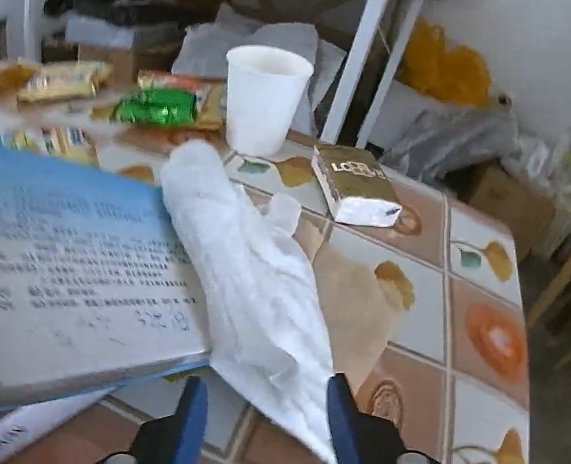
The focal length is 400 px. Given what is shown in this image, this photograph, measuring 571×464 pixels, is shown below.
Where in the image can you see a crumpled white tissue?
[255,266]

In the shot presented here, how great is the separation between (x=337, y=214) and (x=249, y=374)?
0.622 feet

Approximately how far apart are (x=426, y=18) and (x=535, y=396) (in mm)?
1602

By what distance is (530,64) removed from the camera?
147.7 cm

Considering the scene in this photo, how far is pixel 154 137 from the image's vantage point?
35.3cm

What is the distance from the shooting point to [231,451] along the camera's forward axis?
0.15 m

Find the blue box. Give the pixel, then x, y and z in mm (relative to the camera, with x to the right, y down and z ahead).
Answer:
[72,272], at (-60, 10, 101)

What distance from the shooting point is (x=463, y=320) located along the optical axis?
0.26 metres

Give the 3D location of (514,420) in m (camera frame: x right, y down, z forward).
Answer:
(0.151, 0.115, 0.205)

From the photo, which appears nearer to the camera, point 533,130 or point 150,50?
point 150,50

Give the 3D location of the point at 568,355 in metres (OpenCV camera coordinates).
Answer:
(0.807, 0.312, 0.877)

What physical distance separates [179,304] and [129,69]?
1224mm

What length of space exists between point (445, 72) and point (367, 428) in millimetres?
1587

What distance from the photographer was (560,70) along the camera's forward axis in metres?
1.42

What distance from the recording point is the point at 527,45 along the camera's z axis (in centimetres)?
143.9

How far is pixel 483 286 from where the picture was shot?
303mm

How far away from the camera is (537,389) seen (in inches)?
33.30

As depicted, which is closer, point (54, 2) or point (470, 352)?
point (470, 352)

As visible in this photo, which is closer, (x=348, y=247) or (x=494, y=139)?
(x=348, y=247)
